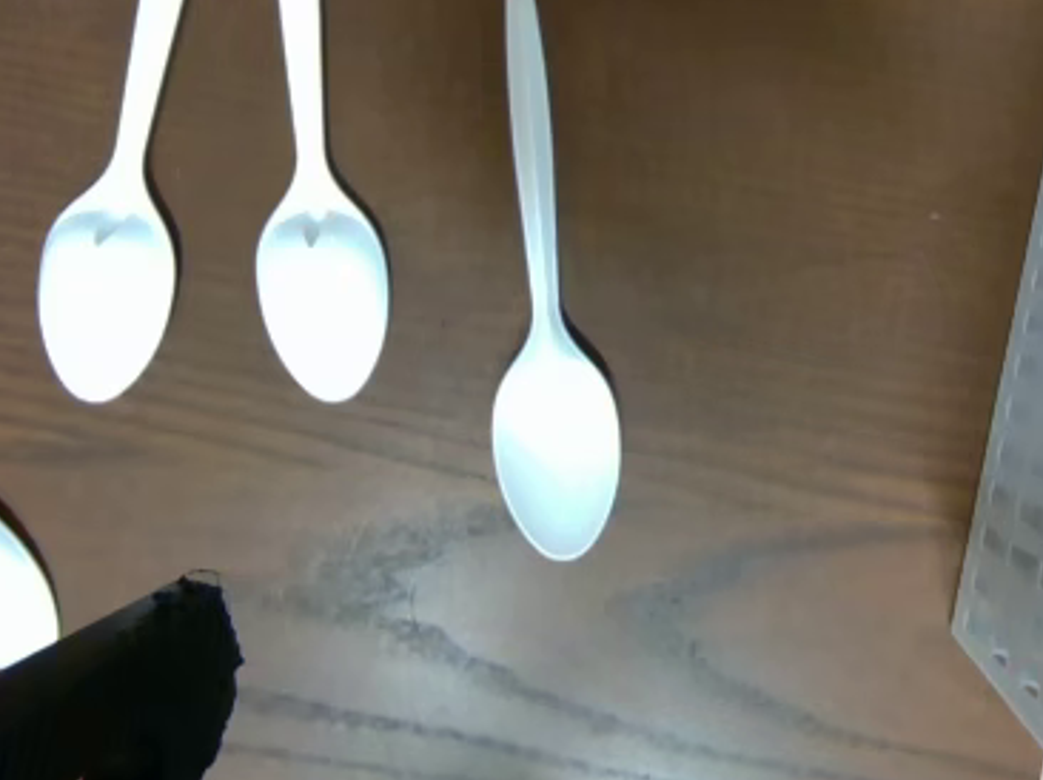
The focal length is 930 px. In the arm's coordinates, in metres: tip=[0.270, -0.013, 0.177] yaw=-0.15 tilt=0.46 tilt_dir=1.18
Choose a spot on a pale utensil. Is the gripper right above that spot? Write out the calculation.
Pale utensil: at (109, 249)
Spot straight below the gripper: (581, 409)
Gap right in the image ≈ -0.137 m
Gap up in the image ≈ 0.047 m
Image right, in the arm's axes = (cos(yaw), sin(yaw)) = (cos(-0.15), sin(-0.15)) = (0.989, -0.149)
Image up, in the arm's axes = (-sin(yaw), cos(yaw)) = (0.149, 0.989)
Move = gap right · image right + gap up · image up = -0.137 · (0.989, -0.149) + 0.047 · (0.149, 0.989) = (-0.128, 0.067) m
Goal = tip + move = (0.270, -0.013) + (-0.128, 0.067) = (0.142, 0.054) m
Length of the move = √((-0.128)² + 0.067²) = 0.144 m
Lined up (within 0.02 m)? 0.144 ≥ 0.02, so no
